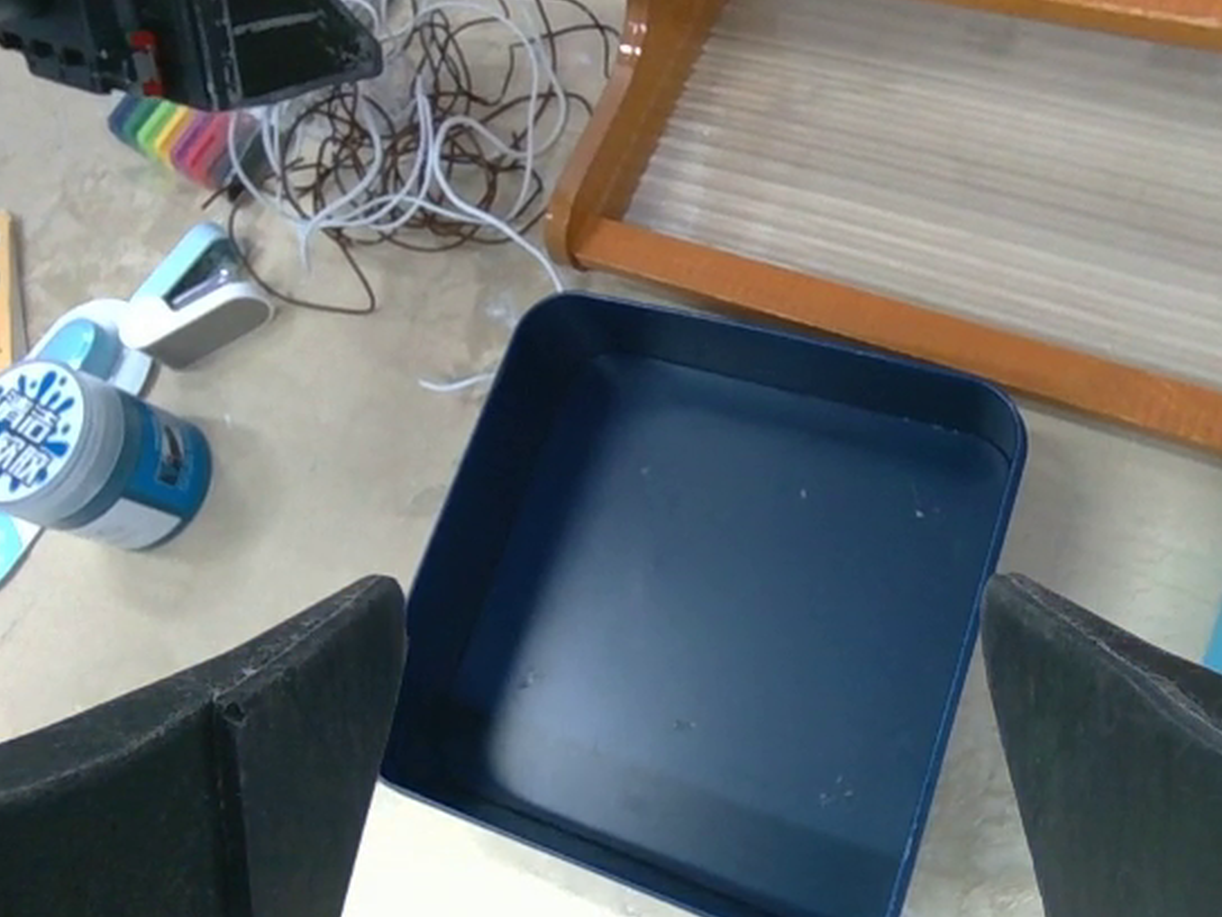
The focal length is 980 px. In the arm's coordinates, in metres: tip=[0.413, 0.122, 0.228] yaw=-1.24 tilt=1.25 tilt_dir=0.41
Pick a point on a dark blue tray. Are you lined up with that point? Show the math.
Dark blue tray: at (719, 589)
Where the gripper would land if lowered straight down: (836, 731)
Error right in the picture ≈ -0.041 m
Error up in the picture ≈ 0.053 m
Picture right, in the arm's axes = (cos(yaw), sin(yaw)) = (cos(-1.24), sin(-1.24)) = (0.325, -0.946)
Picture up, in the arm's axes = (-sin(yaw), cos(yaw)) = (0.946, 0.325)
Move = error right · picture right + error up · picture up = -0.041 · (0.325, -0.946) + 0.053 · (0.946, 0.325) = (0.037, 0.056) m
New position = tip + move = (0.413, 0.122) + (0.037, 0.056) = (0.450, 0.178) m
Distance to move = √(0.037² + 0.056²) = 0.067 m
Lined up (within 0.02 m)? 0.067 ≥ 0.02, so no
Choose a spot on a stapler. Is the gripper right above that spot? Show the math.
Stapler: at (192, 297)
Where the gripper would land if lowered straight down: (836, 731)
Error right in the picture ≈ -0.278 m
Error up in the picture ≈ 0.194 m
Picture right, in the arm's axes = (cos(yaw), sin(yaw)) = (cos(-1.24), sin(-1.24)) = (0.325, -0.946)
Picture up, in the arm's axes = (-sin(yaw), cos(yaw)) = (0.946, 0.325)
Move = error right · picture right + error up · picture up = -0.278 · (0.325, -0.946) + 0.194 · (0.946, 0.325) = (0.093, 0.326) m
New position = tip + move = (0.413, 0.122) + (0.093, 0.326) = (0.506, 0.448) m
Distance to move = √(0.093² + 0.326²) = 0.339 m
Lined up (within 0.02 m)? 0.339 ≥ 0.02, so no
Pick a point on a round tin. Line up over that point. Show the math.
Round tin: at (79, 455)
Where the gripper would land if lowered straight down: (836, 731)
Error right in the picture ≈ -0.276 m
Error up in the picture ≈ 0.101 m
Picture right, in the arm's axes = (cos(yaw), sin(yaw)) = (cos(-1.24), sin(-1.24)) = (0.325, -0.946)
Picture up, in the arm's axes = (-sin(yaw), cos(yaw)) = (0.946, 0.325)
Move = error right · picture right + error up · picture up = -0.276 · (0.325, -0.946) + 0.101 · (0.946, 0.325) = (0.006, 0.294) m
New position = tip + move = (0.413, 0.122) + (0.006, 0.294) = (0.419, 0.416) m
Distance to move = √(0.006² + 0.294²) = 0.294 m
Lined up before the move (within 0.02 m)? 0.294 ≥ 0.02, so no
